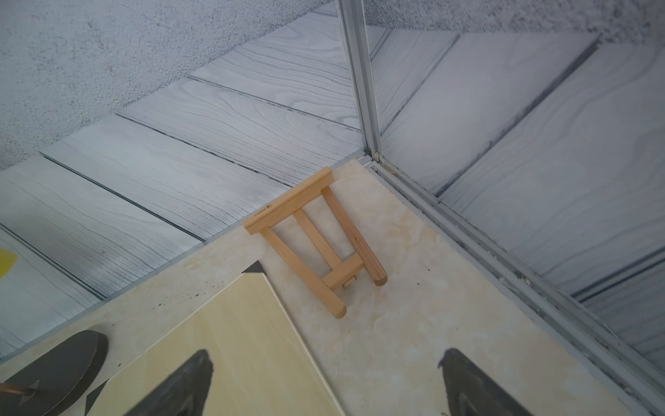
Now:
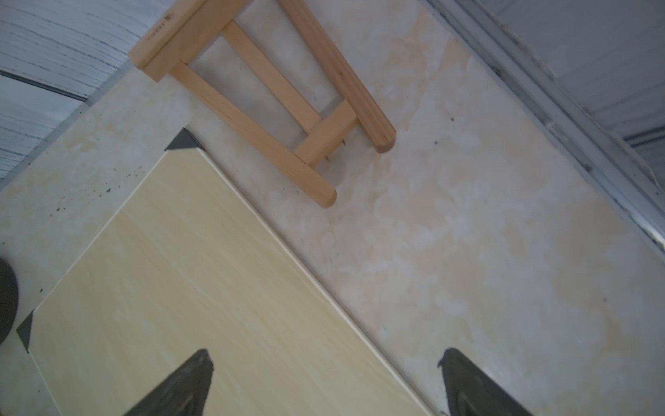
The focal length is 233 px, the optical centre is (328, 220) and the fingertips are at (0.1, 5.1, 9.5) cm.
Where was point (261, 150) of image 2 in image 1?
[302, 276]
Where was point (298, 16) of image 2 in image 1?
[335, 209]
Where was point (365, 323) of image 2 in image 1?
out of view
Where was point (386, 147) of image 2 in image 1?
[380, 282]
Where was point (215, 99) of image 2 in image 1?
[280, 246]
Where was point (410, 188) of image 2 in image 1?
[401, 314]
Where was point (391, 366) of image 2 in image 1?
out of view
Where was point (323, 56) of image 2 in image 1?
[346, 229]
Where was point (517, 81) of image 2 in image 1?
[474, 250]
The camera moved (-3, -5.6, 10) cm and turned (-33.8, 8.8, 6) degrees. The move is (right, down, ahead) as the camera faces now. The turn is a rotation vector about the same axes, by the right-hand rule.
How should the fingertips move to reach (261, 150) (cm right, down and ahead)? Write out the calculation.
In image 1: (302, 276)
Lens distortion: small, but non-square pixels can throw off triangulation
Estimated depth ≈ 21.1 cm
Right of the camera ≈ -6.1 cm
Down from the camera ≈ -6.0 cm
Offset = (right, down, depth) - fingertips = (-6.1, -6.0, 21.1) - (0.1, 5.1, 9.5) = (-6.2, -11.1, 11.6) cm
Between the fingers? no
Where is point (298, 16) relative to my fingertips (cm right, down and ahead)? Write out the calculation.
In image 1: (335, 209)
Lens distortion: small, but non-square pixels can throw off triangulation
Estimated depth ≈ 22.1 cm
Right of the camera ≈ -2.8 cm
Down from the camera ≈ -18.2 cm
Offset = (right, down, depth) - fingertips = (-2.8, -18.2, 22.1) - (0.1, 5.1, 9.5) = (-2.9, -23.3, 12.6) cm
Between the fingers? no
